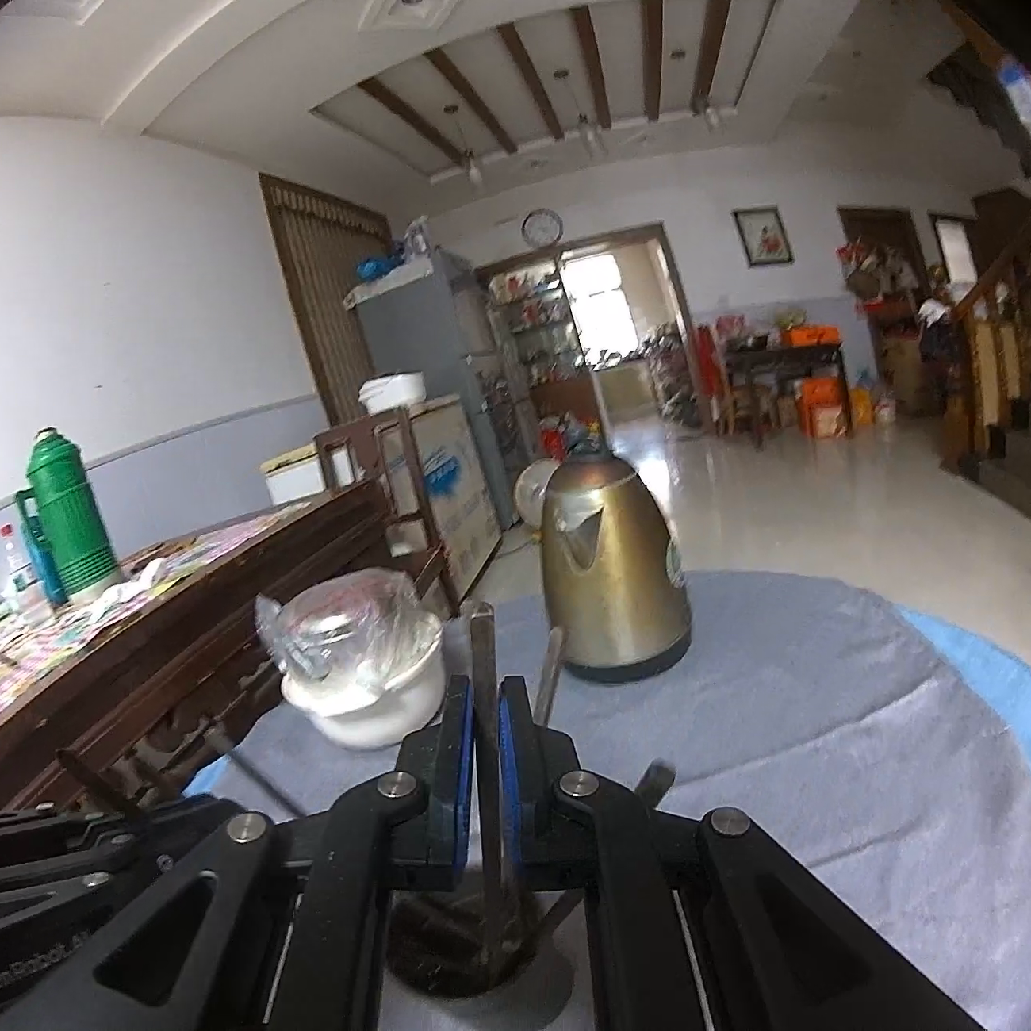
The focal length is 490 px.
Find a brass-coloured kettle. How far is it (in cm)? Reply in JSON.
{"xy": [615, 588], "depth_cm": 43.7}
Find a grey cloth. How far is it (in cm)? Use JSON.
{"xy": [809, 710], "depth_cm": 33.6}
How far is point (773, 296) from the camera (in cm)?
325.8
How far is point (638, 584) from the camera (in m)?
0.44
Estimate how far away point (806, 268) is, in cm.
301.8
